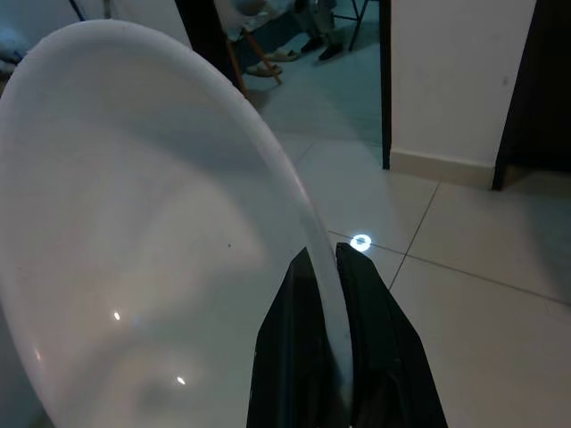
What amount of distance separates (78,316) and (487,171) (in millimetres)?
1130

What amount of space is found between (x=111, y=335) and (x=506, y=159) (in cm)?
109.8

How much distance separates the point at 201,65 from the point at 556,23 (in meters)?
1.01

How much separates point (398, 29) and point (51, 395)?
1.02 meters

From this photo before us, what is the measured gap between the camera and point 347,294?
2.94 inches

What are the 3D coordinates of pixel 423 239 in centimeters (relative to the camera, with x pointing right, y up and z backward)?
(38.4, -8.4, -99.7)

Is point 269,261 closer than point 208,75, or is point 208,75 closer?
point 208,75

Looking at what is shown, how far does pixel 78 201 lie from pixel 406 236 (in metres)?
0.97

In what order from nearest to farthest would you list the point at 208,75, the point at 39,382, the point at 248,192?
the point at 208,75
the point at 248,192
the point at 39,382

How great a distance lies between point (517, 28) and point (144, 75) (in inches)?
38.53

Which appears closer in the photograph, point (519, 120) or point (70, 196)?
point (70, 196)

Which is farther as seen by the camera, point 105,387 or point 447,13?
point 447,13

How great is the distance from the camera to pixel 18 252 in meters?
0.15

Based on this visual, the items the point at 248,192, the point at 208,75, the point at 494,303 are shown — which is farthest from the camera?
the point at 494,303

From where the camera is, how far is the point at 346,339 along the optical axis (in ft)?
0.23

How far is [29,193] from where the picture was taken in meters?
0.14

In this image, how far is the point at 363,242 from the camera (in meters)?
1.04

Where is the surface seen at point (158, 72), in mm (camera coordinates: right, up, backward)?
(-29, 32, -84)

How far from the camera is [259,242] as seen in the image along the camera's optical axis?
10.9 cm

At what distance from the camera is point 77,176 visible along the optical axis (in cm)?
13.5

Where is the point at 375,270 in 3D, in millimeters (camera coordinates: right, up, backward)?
(21, -14, -83)

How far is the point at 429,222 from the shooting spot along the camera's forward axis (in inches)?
40.70

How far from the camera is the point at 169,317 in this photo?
0.14 m
